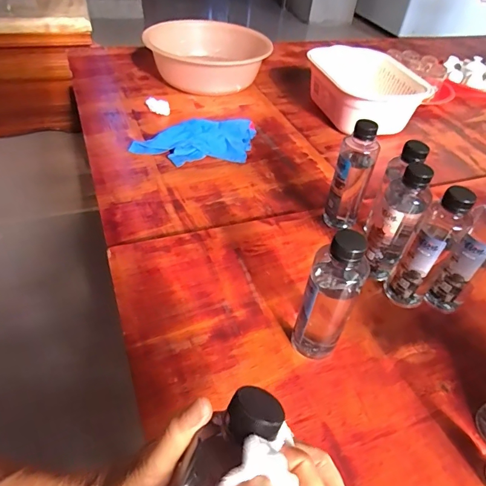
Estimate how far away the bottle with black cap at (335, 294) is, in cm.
41.8
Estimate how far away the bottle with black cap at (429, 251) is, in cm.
49.2
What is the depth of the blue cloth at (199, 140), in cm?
80.5
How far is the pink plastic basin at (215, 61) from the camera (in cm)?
102.7
